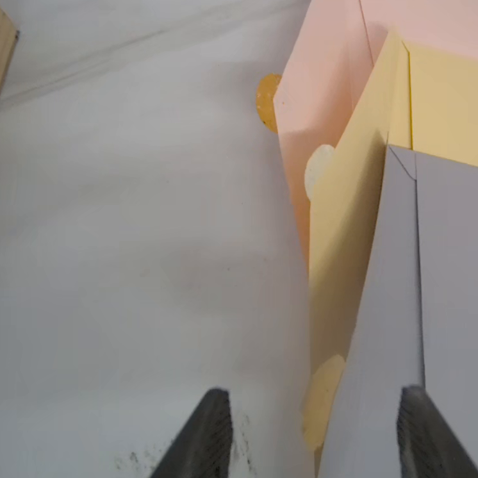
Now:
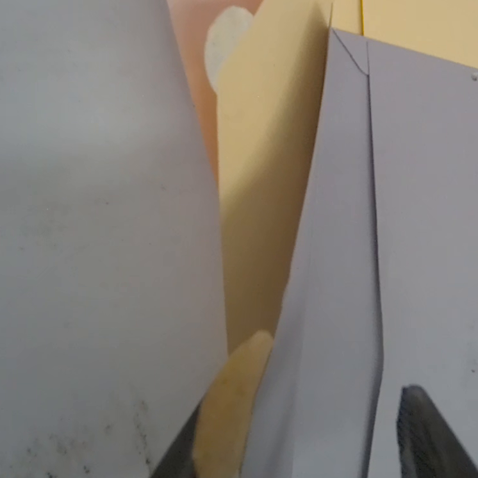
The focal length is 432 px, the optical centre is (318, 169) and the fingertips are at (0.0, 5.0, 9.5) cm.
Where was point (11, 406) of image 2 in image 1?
[162, 413]
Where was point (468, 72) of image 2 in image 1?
out of view
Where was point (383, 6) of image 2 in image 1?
[429, 128]
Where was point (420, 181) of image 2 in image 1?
[457, 263]
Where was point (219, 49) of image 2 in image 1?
[313, 172]
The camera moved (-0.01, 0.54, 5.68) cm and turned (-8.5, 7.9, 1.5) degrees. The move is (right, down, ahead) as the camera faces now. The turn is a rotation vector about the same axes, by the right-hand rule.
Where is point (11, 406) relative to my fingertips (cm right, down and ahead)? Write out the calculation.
Match in image 1: (162, 413)
Lens distortion: small
Without the rotation = (162, 413) rotated by (8.5, -7.9, -1.5) degrees = (111, 350)
Disparity in x = 111 - 11 = 100 px
Pixels from centre = 111 - 318 = -207 px
Depth = (focal length · move right - pixels from centre · move ahead) / disparity = (432 · (-0.01) - (-207) · 5.68) / 100 = (-4.32 - (-1175.76)) / 100 = 1171.44 / 100 = 11.7 cm
Right of the camera ≈ -8.3 cm
Down from the camera ≈ 6.0 cm
From the fingertips = (right, down, depth) - fingertips = (-8.3, 6.0, 11.7) - (0.0, 5.0, 9.5) = (-8.3, 1.0, 2.2) cm
Between the fingers? no
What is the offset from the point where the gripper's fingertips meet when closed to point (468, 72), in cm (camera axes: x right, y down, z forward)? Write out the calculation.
Match in image 1: out of view, so can't triangulate
Estimated depth ≈ 18.3 cm
Right of the camera ≈ 6.4 cm
Down from the camera ≈ -3.9 cm
From the fingertips = (right, down, depth) - fingertips = (6.4, -3.9, 18.3) - (0.0, 5.0, 9.5) = (6.4, -8.9, 8.8) cm
Between the fingers? no
